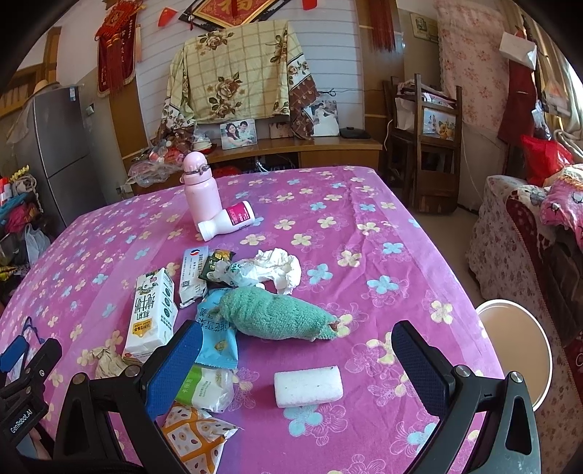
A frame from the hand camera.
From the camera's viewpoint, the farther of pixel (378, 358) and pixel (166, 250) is pixel (166, 250).
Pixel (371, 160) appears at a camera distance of 1.32m.
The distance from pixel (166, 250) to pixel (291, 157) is 1.22m.
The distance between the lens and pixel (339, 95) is 1.30m.
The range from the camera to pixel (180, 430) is 0.14m.
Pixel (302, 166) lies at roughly 1.35m from the camera.
